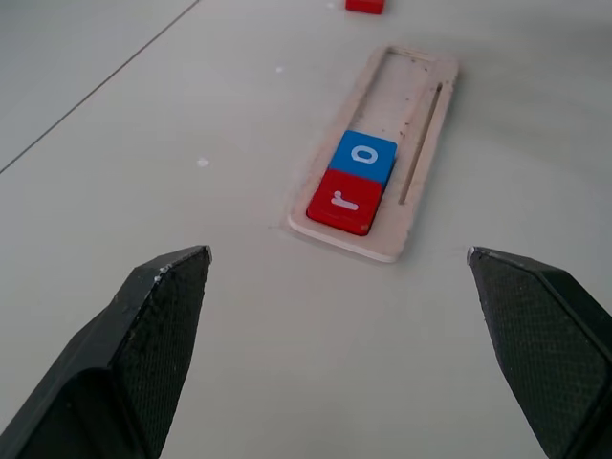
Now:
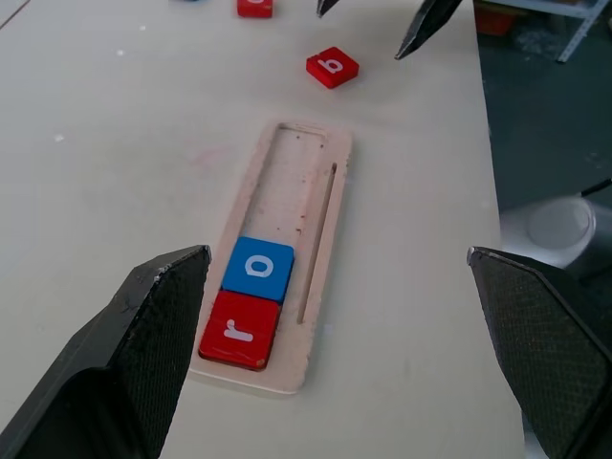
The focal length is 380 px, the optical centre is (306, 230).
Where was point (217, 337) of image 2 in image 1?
[325, 203]
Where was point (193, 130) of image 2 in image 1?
[307, 50]
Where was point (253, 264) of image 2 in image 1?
[359, 152]
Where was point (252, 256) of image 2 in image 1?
[358, 146]
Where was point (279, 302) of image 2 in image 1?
[383, 184]
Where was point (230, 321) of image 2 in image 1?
[337, 192]
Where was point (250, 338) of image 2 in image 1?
[355, 207]
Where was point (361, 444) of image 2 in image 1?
[456, 313]
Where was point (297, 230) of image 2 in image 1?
[401, 134]
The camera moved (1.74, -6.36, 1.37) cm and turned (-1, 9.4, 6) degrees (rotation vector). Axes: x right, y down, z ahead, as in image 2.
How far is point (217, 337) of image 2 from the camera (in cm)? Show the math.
Same point in image 1: (325, 203)
Lens distortion: small
With the camera's turn undone = (325, 203) rotated by (1, -9.4, -6) degrees = (259, 198)
Shift in y = 198 − 337 = -139 px
Pixels from centre = 198 − 230 = -32 px
Depth = (focal length × move down − pixels from centre × move ahead) ÷ shift = (380 × (-6.36) − (-32) × 1.37) ÷ (-139) = (-2416.8 − (-43.84)) ÷ (-139) = -2372.96 ÷ (-139) = 17.1 cm
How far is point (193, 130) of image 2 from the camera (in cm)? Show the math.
Same point in image 1: (307, 50)
Lens distortion: small
With the camera's turn undone = (307, 50) rotated by (1, -9.4, -6) degrees = (224, 43)
Shift in y = 43 − 130 = -87 px
Pixels from centre = 43 − 230 = -187 px
Depth = (focal length × move down − pixels from centre × move ahead) ÷ shift = (380 × (-6.36) − (-187) × 1.37) ÷ (-87) = (-2416.8 − (-256.19)) ÷ (-87) = -2160.61 ÷ (-87) = 24.8 cm
